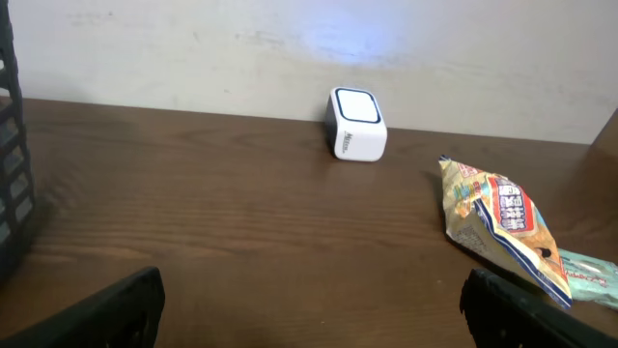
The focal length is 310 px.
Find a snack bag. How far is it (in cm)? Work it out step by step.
Position in the image: (496, 225)
Edge pixels: (488, 259), (526, 196)
Apparent size = sqrt((526 - 488)^2 + (259 - 196)^2) = 74 px
Physical size ≈ 8.5 cm
Distance = focal length * physical size / apparent size = 310 * 8.5 / 74 = 35.6 cm
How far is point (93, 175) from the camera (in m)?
0.379
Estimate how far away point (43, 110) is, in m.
0.485
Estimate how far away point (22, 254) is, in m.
0.272
